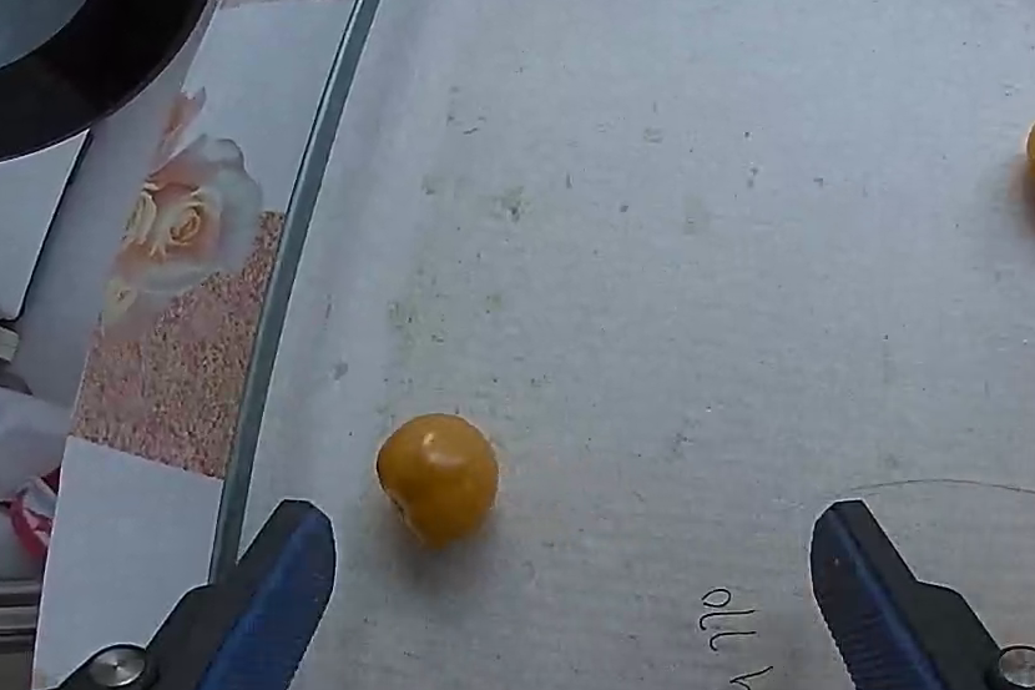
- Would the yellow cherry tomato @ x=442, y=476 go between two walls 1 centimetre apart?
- No.
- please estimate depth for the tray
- Approximately 17.2 centimetres.
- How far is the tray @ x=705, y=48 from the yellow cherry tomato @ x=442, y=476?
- approx 11.3 centimetres
